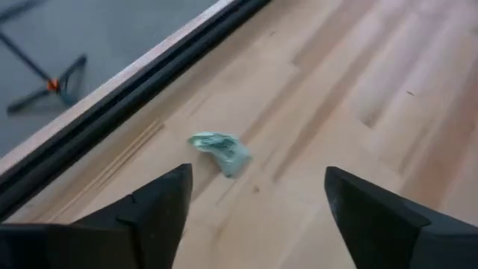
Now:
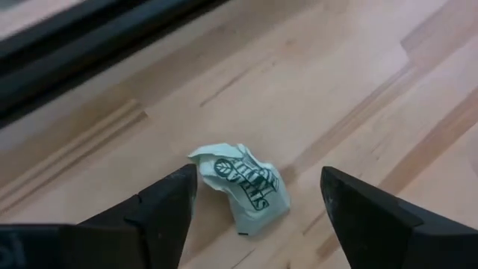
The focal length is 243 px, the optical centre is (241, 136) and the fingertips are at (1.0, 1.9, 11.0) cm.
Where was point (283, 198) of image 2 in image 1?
[245, 151]
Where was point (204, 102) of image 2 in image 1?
[191, 114]
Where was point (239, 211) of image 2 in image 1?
[221, 160]
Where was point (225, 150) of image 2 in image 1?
[206, 134]
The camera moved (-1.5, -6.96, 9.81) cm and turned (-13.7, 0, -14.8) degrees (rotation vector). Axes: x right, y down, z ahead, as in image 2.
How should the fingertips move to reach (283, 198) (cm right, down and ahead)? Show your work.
In image 1: (245, 151)
Lens distortion: small
Corrected for the turn = (245, 151) rotated by (13.7, 0, 14.8) degrees = (249, 94)
Shift in y = 94 - 198 = -104 px
Pixels from centre = 94 - 136 = -42 px
Depth = (focal length × move down - pixels from centre × move ahead) / shift = (243 × (-6.96) - (-42) × 9.81) / (-104) = (-1691.28 - (-412.02)) / (-104) = -1279.26 / (-104) = 12.3 cm
Right of the camera = (x - centre x) × depth / focal length = (283 - 241) × 12.3 / 243 = 2.1 cm
Down from the camera = (y - centre y) × depth / focal length = (198 - 136) × 12.3 / 243 = 3.1 cm
From the fingertips = (right, down, depth) - fingertips = (2.1, 3.1, 12.3) - (1.0, 1.9, 11.0) = (1.1, 1.2, 1.3) cm
Is that point where the fingertips would close? maybe
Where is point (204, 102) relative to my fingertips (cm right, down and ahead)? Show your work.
In image 1: (191, 114)
Lens distortion: small
Corrected for the turn = (191, 114) rotated by (13.7, 0, 14.8) degrees = (204, 40)
Shift in y = 40 - 102 = -62 px
Pixels from centre = 40 - 136 = -96 px
Depth = (focal length × move down - pixels from centre × move ahead) / shift = (243 × (-6.96) - (-96) × 9.81) / (-62) = (-1691.28 - (-941.76)) / (-62) = -749.52 / (-62) = 12.1 cm
Right of the camera = (x - centre x) × depth / focal length = (204 - 241) × 12.1 / 243 = -1.8 cm
Down from the camera = (y - centre y) × depth / focal length = (102 - 136) × 12.1 / 243 = -1.7 cm
From the fingertips = (right, down, depth) - fingertips = (-1.8, -1.7, 12.1) - (1.0, 1.9, 11.0) = (-2.8, -3.6, 1.1) cm
Is that point where the fingertips would close? no
